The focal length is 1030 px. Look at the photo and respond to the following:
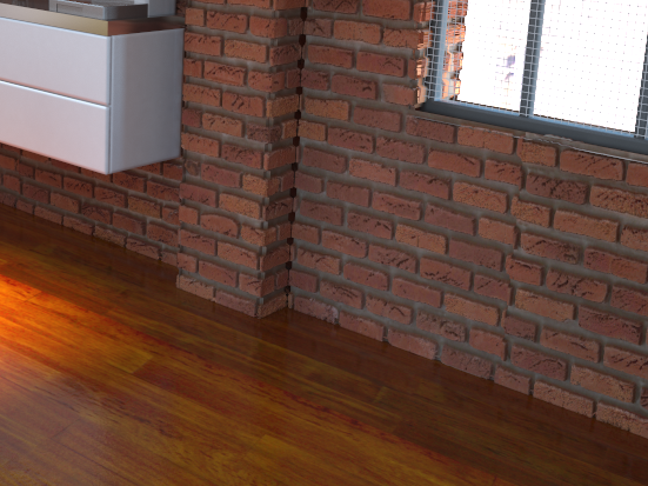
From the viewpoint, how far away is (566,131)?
8.82 ft

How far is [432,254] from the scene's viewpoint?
9.64 ft

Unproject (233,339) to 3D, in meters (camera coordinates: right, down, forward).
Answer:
(-0.26, 0.28, 3.03)

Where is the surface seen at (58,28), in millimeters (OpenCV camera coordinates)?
(-830, -665, 3136)

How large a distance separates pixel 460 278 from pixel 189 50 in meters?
1.05

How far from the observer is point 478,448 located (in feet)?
8.42

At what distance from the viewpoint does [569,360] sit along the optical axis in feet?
9.09

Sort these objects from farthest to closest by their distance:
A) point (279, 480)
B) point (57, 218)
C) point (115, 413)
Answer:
point (57, 218) > point (115, 413) > point (279, 480)

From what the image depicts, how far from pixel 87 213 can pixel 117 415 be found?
1.36 meters

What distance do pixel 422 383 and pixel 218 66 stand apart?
1.08 m

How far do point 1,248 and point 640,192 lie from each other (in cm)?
216

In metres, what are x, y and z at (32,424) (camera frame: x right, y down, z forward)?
(-0.70, 0.43, 2.50)

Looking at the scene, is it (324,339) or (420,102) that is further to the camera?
(324,339)

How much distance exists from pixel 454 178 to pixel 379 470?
0.83 metres

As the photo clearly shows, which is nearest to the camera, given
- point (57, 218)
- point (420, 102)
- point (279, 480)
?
point (279, 480)

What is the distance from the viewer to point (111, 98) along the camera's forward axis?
3.08 meters

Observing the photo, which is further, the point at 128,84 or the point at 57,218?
the point at 57,218

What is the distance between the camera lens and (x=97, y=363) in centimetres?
283

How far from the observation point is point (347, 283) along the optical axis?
3.14 meters

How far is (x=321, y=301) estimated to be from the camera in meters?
3.22

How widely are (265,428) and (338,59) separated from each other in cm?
106

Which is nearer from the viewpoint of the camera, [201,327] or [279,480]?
[279,480]

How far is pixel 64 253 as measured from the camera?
11.8 ft
